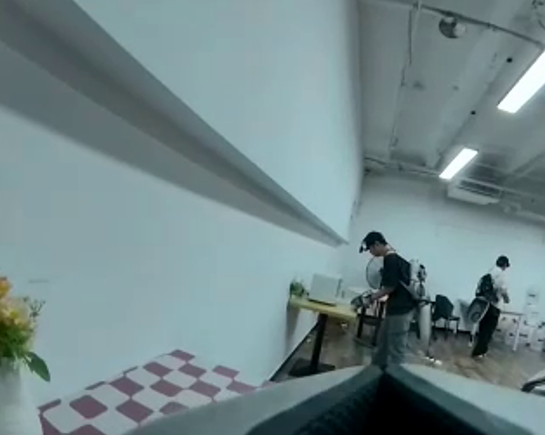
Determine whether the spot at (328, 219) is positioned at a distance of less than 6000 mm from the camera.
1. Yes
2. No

1

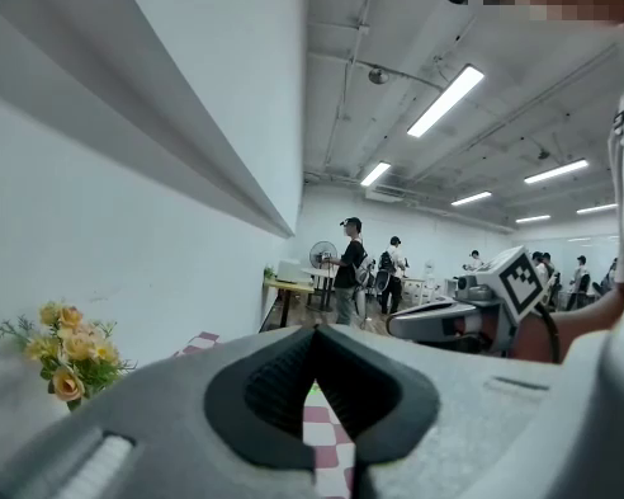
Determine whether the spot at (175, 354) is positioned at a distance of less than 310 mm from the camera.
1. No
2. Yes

1

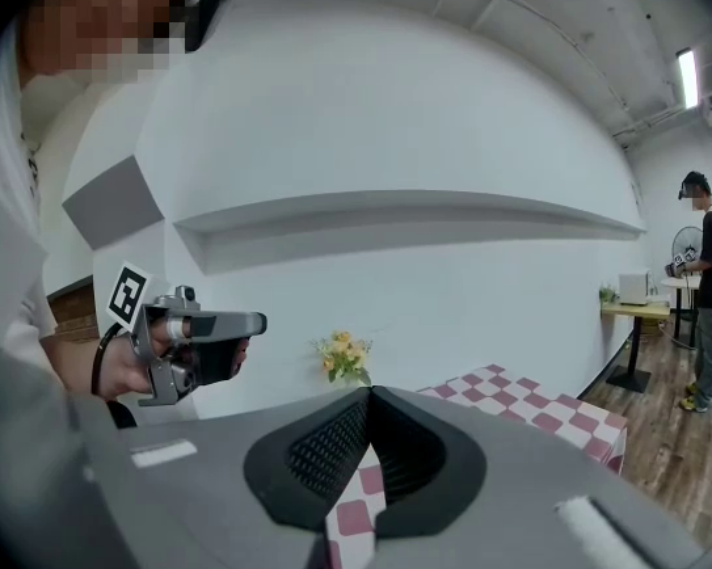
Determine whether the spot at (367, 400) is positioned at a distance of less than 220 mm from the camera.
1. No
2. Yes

2

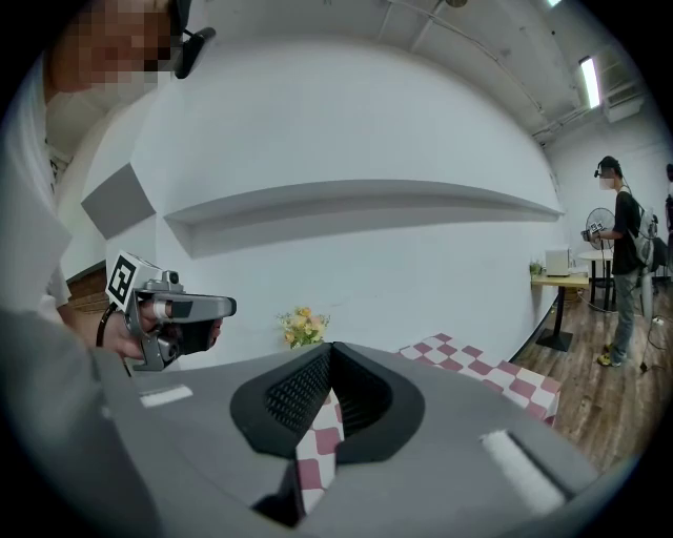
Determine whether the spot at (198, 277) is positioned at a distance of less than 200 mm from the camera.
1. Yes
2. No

2

